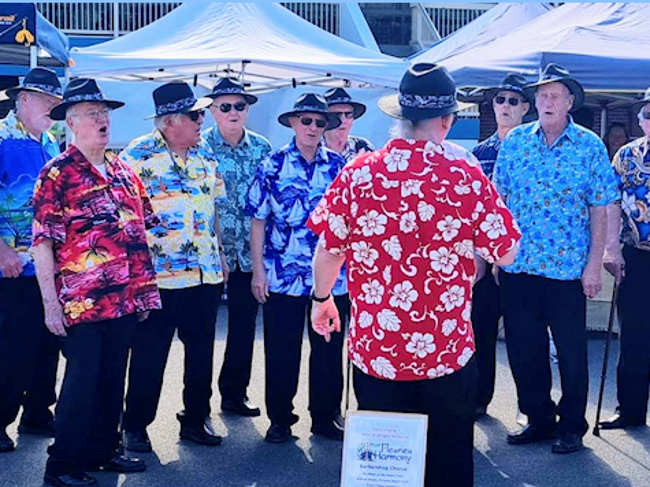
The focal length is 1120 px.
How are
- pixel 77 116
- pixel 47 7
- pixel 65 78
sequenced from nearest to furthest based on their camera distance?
pixel 77 116
pixel 65 78
pixel 47 7

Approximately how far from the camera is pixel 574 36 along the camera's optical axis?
1011 centimetres

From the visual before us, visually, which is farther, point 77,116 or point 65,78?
point 65,78

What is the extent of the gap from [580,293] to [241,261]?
2.09 metres

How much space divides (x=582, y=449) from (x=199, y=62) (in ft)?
22.0

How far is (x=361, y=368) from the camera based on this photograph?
13.4 ft

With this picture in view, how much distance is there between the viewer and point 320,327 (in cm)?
433

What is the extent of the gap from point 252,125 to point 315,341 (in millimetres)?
9241

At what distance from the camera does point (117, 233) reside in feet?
17.3

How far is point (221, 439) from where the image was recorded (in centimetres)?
643

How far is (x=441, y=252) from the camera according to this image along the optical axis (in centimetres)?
393

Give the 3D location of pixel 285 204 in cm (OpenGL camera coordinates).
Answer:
(-22, 22, -631)

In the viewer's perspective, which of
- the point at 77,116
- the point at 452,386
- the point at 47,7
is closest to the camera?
the point at 452,386

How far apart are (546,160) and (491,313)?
123 cm

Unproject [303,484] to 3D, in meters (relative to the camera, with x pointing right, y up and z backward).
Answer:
(-0.11, -1.21, -5.58)

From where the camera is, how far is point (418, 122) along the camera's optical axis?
4011 millimetres

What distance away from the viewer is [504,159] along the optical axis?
6.39 m

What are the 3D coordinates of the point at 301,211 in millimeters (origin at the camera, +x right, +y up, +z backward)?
(-131, 180, -6308)

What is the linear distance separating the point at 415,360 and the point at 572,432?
2559 mm

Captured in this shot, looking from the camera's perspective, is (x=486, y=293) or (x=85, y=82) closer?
(x=85, y=82)

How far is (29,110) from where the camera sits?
6.13 meters

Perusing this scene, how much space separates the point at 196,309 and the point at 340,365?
958 mm

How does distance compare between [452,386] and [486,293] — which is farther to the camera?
[486,293]
